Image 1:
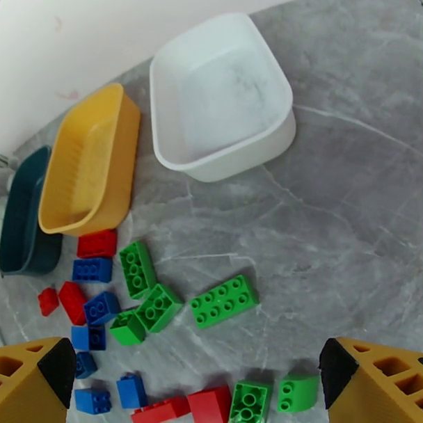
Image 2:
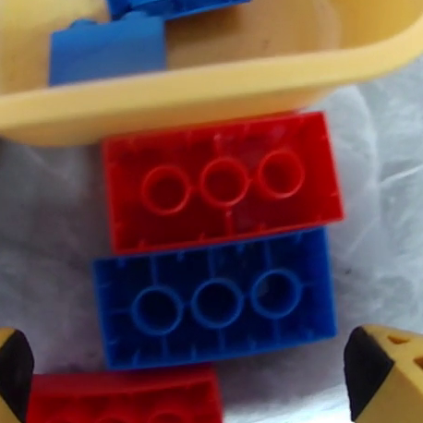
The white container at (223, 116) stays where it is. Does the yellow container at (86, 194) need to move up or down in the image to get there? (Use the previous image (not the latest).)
up

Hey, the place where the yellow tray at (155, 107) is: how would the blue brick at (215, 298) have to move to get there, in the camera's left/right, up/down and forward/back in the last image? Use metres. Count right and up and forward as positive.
(-0.013, 0.046, -0.035)

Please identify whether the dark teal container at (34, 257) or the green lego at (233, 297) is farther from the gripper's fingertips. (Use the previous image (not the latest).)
dark teal container

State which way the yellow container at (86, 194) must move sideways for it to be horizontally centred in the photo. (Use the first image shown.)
right

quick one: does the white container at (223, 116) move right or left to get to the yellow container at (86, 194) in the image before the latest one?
left

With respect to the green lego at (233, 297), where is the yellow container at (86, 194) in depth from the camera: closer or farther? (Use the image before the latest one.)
farther

